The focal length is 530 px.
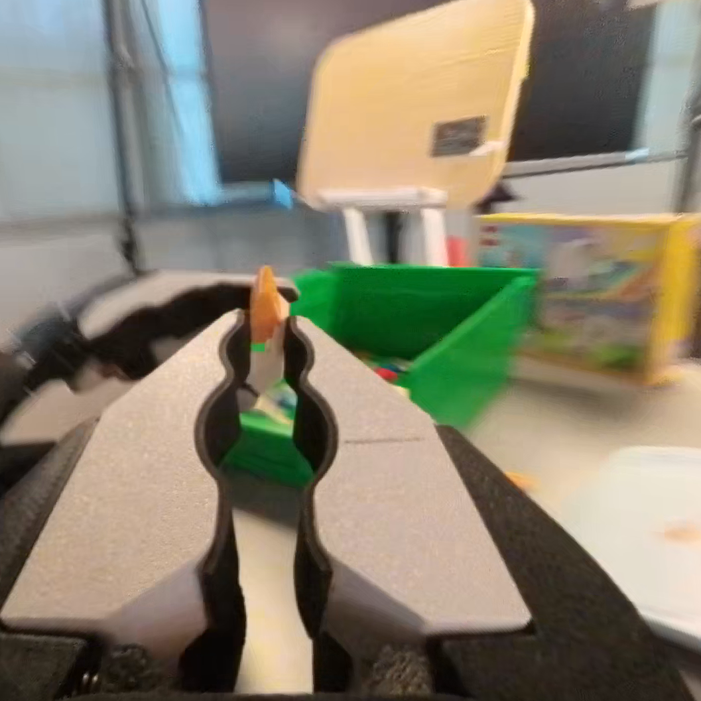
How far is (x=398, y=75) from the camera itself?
2.392 feet

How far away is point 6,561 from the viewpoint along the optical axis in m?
0.064

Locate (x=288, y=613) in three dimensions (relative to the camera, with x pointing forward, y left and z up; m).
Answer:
(0.261, 0.034, -0.132)

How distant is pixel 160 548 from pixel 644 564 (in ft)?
0.914

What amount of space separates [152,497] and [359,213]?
0.775 m

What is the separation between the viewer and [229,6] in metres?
1.451

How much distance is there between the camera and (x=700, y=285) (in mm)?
669

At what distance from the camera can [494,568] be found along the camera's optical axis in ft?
0.240

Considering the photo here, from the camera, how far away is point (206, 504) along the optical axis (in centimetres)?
7.7

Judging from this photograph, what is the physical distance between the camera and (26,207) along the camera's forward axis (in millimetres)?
2544

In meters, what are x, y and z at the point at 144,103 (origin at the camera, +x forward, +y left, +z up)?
(2.717, 1.117, 1.298)

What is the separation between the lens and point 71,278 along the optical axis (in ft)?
8.865

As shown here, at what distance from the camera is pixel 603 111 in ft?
7.164

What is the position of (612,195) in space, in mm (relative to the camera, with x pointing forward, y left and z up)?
(4520, -1922, 1173)
